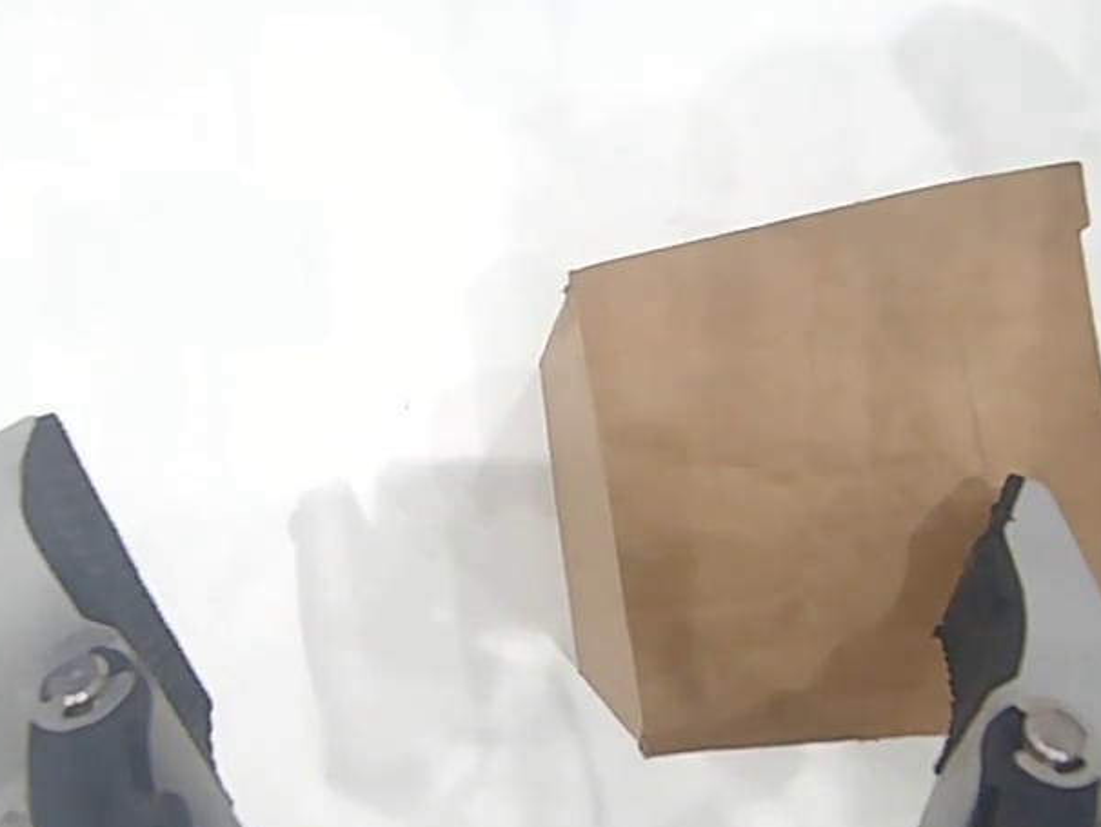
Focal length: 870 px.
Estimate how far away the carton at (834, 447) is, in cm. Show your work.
Real size ≈ 8.1 cm
Edges: (792, 218), (889, 736)
Size in the image = sqrt((889 - 792)^2 + (736 - 218)^2) = 527 px
Distance from the camera = focal length * real size / size in the image = 870 * 8.1 / 527 = 13.4 cm
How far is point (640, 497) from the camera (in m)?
0.138
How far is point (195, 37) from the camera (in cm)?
22.3
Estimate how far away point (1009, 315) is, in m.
0.130
